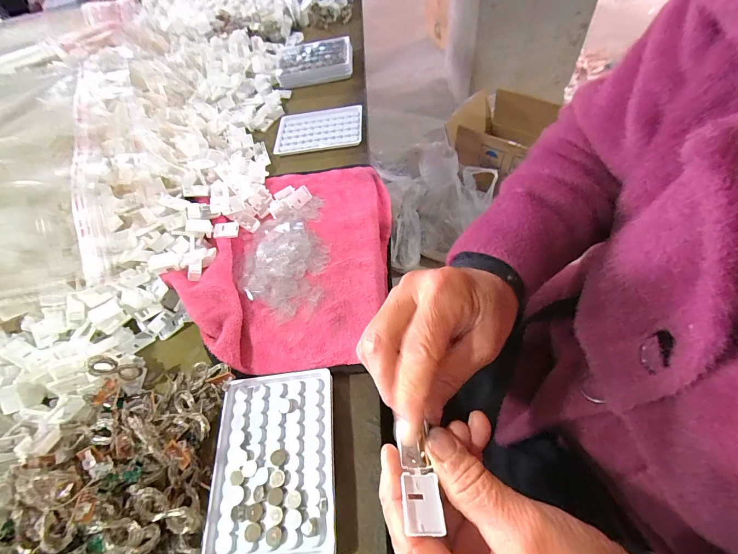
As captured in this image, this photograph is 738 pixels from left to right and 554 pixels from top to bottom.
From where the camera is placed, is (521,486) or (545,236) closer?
(545,236)

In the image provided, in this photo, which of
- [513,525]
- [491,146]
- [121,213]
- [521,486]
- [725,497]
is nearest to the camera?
[513,525]

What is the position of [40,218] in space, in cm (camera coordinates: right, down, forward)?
(-33.1, -5.9, 34.4)

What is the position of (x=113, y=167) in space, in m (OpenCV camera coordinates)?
(-0.285, -0.121, 0.380)

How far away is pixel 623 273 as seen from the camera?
0.799ft

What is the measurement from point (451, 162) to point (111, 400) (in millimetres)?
1101

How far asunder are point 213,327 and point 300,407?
0.400ft

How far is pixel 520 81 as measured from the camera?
1.50m

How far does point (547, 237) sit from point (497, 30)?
1.46 m

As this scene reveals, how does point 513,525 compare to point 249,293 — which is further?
point 249,293

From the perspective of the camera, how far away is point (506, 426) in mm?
360

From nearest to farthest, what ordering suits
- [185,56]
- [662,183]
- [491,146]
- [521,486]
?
[662,183]
[521,486]
[185,56]
[491,146]

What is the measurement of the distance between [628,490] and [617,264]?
7.15 inches

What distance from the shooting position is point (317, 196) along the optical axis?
1.416 ft

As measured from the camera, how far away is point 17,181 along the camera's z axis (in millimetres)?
351

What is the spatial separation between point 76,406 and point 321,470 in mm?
229

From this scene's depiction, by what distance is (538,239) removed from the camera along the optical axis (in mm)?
267

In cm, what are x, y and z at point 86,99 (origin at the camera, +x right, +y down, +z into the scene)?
(-32.7, -20.5, 39.5)

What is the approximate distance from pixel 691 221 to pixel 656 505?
0.21m

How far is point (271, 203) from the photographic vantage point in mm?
427

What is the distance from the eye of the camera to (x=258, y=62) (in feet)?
1.96

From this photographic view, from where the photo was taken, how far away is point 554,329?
13.35 inches

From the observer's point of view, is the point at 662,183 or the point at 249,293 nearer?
the point at 662,183
